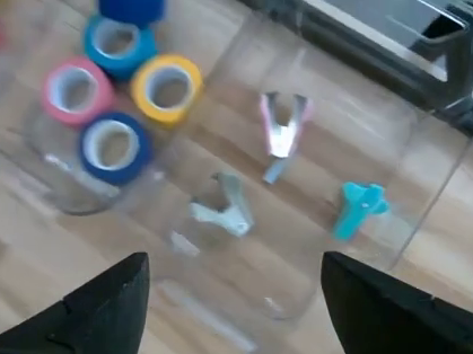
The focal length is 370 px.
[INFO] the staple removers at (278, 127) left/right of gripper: right
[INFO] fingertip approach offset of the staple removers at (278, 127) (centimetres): 22.7
